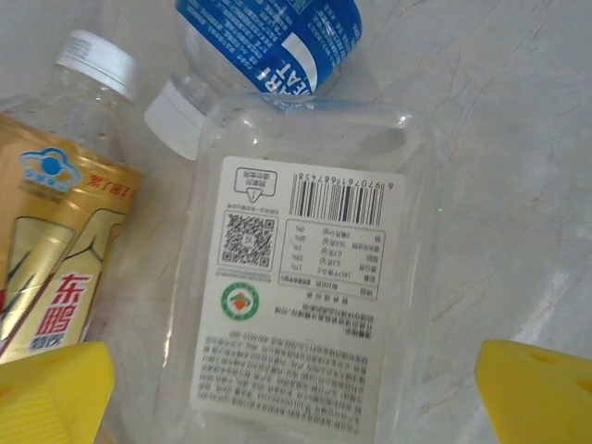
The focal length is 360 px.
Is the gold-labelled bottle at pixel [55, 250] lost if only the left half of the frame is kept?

no

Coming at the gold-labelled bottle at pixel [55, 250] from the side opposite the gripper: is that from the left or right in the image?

left

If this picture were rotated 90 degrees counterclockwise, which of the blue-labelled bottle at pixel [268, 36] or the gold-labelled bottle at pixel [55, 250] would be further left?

the blue-labelled bottle

